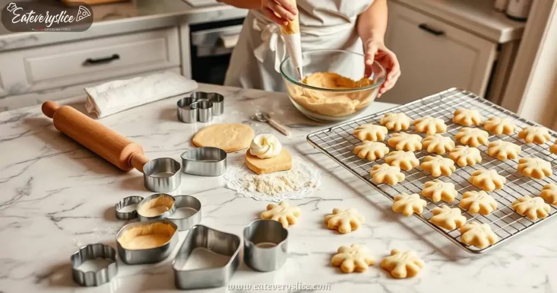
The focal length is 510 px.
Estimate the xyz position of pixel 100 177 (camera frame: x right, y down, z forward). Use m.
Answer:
(-0.38, 0.07, 1.08)

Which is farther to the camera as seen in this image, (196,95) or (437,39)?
(437,39)

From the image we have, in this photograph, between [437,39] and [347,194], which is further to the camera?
[437,39]

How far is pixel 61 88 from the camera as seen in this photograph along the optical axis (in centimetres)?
194

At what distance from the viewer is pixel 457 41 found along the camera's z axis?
2.03m

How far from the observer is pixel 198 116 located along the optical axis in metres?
1.29

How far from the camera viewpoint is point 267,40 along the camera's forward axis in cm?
153

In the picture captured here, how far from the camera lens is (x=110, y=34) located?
75.4 inches

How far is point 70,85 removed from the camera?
1949mm

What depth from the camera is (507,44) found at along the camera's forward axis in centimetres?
193

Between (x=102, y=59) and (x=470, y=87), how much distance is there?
57.2 inches

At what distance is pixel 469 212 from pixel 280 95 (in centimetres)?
65

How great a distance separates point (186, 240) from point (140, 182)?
10.3 inches

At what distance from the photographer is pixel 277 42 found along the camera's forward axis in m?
1.51

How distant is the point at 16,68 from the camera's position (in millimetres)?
1827

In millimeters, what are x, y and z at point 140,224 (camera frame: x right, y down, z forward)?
(-246, 138, 907)

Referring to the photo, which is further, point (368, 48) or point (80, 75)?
point (80, 75)

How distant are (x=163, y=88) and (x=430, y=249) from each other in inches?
32.7

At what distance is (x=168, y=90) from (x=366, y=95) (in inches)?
21.1

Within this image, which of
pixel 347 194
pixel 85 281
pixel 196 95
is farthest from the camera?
pixel 196 95

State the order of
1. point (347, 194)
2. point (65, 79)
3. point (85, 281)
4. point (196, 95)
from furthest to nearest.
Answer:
point (65, 79) > point (196, 95) > point (347, 194) > point (85, 281)

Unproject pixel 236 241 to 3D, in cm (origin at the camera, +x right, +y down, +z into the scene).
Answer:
(-7, 16, 87)

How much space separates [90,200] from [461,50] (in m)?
1.58
